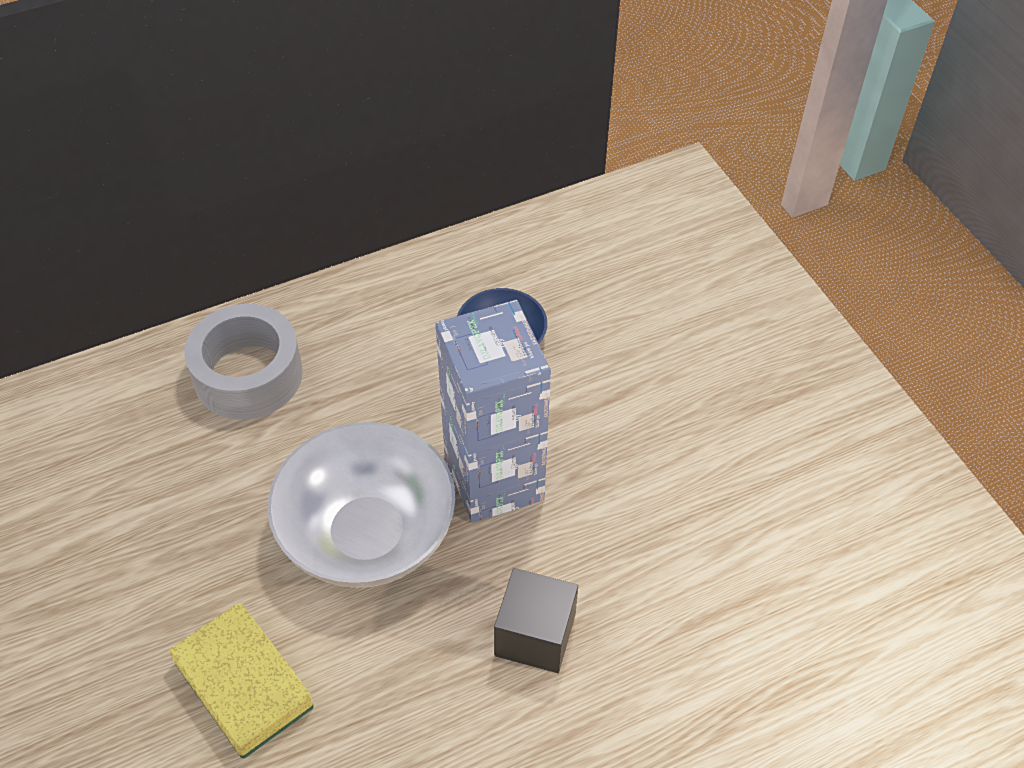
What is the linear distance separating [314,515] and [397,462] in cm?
9.1

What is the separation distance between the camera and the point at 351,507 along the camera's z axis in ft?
3.829

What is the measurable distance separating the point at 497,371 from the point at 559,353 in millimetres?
279

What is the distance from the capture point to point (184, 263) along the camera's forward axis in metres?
1.564

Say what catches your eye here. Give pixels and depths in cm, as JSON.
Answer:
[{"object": "cube", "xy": [535, 620], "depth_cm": 104.0}]

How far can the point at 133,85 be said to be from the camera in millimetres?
1339

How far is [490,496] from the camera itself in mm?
1136

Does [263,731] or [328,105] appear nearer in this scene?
[263,731]

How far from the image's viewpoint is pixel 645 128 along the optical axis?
2886 millimetres

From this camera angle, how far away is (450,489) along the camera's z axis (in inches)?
44.25

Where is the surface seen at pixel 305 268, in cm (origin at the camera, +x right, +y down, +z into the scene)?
(-27.6, -15.5, 166.8)

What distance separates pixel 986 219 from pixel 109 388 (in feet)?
6.545

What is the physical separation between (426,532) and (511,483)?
91 mm

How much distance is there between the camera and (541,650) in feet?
3.432

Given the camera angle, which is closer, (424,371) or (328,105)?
(424,371)

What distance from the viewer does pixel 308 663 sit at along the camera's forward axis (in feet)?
3.537

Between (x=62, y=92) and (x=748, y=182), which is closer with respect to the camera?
(x=62, y=92)

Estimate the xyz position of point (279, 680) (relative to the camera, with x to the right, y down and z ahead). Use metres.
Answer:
(-0.194, 0.247, 1.039)
